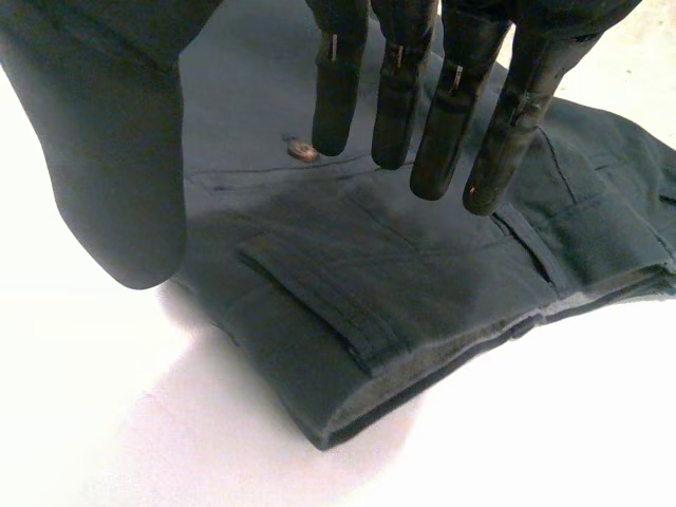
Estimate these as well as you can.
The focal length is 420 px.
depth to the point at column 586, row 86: 0.606 m
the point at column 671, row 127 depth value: 0.575 m
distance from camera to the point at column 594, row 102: 0.611 m
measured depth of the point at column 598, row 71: 0.593 m
